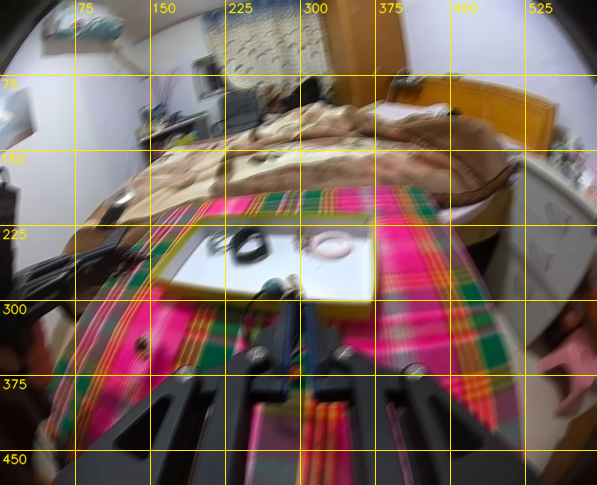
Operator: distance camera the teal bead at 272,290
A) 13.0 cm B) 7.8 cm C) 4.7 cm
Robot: A
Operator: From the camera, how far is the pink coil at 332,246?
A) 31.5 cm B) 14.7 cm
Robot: A
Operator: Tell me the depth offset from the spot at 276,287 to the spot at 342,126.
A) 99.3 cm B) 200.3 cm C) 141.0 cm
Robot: A
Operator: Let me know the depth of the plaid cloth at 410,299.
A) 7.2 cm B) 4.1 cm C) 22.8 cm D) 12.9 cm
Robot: C
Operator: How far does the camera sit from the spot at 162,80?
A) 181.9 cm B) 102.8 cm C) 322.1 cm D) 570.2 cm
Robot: A
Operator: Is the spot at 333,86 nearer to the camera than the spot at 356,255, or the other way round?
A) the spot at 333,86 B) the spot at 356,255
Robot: B
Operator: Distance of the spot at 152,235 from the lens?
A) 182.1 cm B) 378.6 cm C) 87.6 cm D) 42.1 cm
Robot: D
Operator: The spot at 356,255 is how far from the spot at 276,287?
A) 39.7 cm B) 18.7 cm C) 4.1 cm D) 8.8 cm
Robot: B
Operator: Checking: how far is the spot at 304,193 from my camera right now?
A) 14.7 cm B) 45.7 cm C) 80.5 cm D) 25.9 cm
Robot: B
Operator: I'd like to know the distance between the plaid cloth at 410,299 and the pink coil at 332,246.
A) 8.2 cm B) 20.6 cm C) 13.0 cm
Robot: C
